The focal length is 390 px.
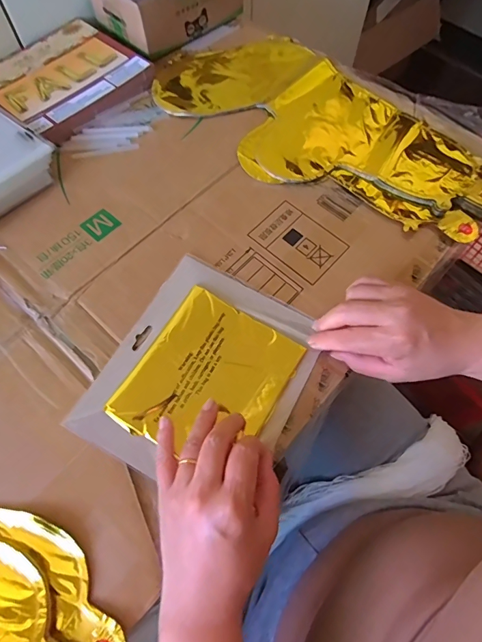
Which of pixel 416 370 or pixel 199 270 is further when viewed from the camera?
pixel 199 270

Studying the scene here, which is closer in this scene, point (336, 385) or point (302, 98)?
point (336, 385)

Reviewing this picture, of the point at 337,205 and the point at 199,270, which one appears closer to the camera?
the point at 199,270

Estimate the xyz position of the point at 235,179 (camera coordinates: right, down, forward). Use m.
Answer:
(-0.006, -0.162, 0.450)

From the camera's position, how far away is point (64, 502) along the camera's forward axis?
0.310 m

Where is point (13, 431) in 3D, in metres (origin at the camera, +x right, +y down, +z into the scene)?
(-0.191, 0.093, 0.331)

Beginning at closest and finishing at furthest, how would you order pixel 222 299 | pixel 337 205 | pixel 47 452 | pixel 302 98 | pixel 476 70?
pixel 47 452 < pixel 222 299 < pixel 337 205 < pixel 302 98 < pixel 476 70

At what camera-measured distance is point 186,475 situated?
0.288 m

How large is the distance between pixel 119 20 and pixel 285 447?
60.3 cm

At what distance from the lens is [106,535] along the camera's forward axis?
0.997ft

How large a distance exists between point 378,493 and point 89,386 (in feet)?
1.016

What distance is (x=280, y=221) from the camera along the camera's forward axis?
0.431 m

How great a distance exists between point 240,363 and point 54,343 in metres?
0.175

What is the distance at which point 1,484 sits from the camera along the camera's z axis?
1.034ft

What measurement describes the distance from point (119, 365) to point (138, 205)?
0.609 feet

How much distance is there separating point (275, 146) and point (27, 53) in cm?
38.3

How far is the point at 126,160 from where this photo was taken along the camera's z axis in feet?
1.537

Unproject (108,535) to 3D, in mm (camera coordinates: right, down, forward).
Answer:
(-102, 164, 304)

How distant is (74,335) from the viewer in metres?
0.373

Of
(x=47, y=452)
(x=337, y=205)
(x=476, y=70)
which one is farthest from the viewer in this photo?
(x=476, y=70)

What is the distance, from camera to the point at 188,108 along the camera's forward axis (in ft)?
1.700

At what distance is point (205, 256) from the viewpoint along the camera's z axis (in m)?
0.409

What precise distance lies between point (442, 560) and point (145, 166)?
1.580ft
